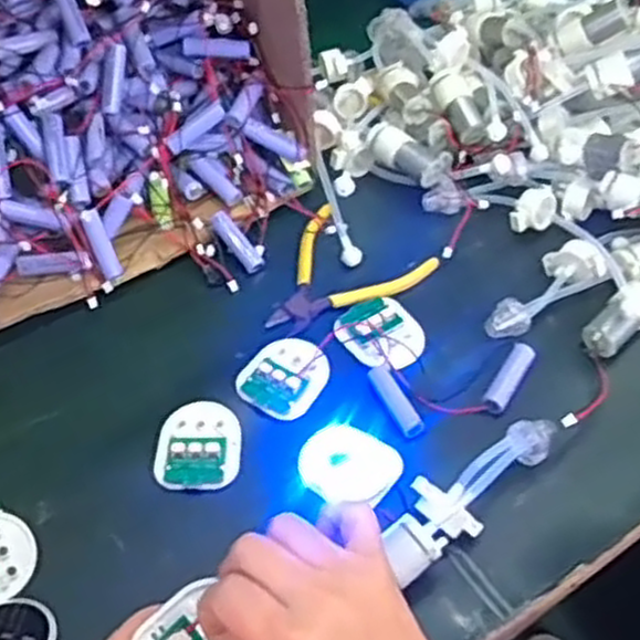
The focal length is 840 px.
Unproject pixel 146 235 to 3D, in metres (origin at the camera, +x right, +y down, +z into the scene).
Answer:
(-0.124, -0.060, 0.597)

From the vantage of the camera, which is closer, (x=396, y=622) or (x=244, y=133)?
(x=396, y=622)

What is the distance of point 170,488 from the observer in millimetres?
491

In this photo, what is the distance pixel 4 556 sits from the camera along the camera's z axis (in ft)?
1.516

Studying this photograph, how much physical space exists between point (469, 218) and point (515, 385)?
146mm

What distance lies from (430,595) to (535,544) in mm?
64

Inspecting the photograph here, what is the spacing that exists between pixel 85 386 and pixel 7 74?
23.4 centimetres

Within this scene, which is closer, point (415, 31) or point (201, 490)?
point (201, 490)

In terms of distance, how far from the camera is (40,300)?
570mm

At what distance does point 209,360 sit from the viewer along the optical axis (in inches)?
21.88

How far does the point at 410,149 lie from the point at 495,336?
0.162 meters

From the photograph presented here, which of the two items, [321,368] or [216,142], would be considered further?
[216,142]

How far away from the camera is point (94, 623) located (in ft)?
1.462

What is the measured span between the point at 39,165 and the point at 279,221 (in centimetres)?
17.5

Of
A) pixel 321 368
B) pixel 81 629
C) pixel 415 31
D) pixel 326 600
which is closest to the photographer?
pixel 326 600

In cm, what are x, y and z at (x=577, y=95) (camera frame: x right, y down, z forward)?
(19.7, -17.2, 63.8)

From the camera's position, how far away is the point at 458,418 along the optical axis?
51.0 centimetres

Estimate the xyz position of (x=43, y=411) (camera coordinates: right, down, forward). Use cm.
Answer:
(-17.8, 5.9, 54.0)

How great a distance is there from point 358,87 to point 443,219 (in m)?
0.140

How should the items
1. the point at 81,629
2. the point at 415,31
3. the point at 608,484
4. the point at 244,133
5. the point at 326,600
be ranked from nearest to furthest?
the point at 326,600 → the point at 81,629 → the point at 608,484 → the point at 244,133 → the point at 415,31

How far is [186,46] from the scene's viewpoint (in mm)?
623

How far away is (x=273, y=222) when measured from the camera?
62.6 cm

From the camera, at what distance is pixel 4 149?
0.572 metres
